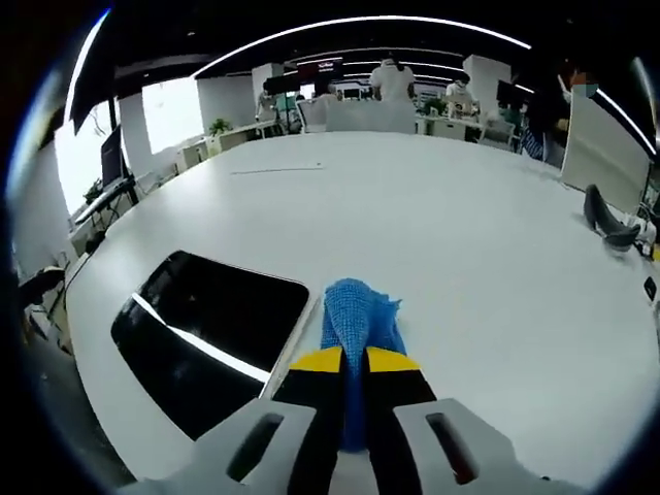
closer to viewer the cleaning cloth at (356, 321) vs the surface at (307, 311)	the cleaning cloth at (356, 321)
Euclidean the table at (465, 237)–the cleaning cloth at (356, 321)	18.5 centimeters
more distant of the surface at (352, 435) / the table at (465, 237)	the table at (465, 237)
